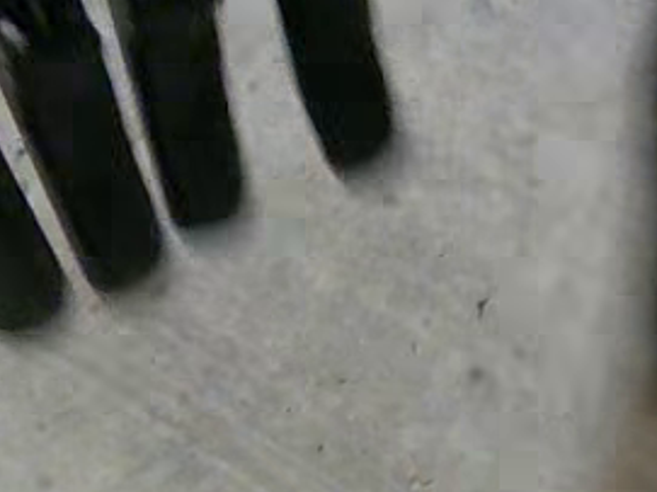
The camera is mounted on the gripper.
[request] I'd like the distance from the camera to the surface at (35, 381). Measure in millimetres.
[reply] 474
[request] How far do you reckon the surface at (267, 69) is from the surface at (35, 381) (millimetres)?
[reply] 223
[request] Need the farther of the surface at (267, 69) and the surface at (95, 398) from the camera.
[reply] surface at (267, 69)
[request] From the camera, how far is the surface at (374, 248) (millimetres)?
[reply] 528
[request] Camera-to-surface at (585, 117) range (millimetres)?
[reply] 580
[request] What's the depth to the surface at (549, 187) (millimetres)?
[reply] 558
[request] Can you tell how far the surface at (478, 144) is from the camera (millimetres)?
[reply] 563
